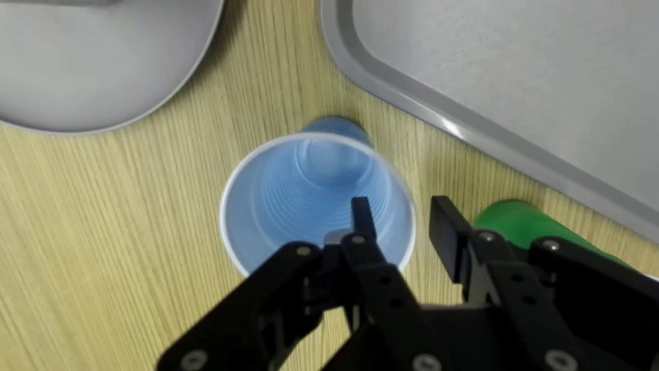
Which one's further back, the point at (341,244) or the point at (370,267)? -> the point at (341,244)
Find which of the point at (499,286) and the point at (227,275) lies farther from the camera. -> the point at (227,275)
closest to cam between the point at (513,293) and the point at (381,53)? -> the point at (513,293)
Need depth of the point at (401,282) from the camera. -> about 9.8 cm
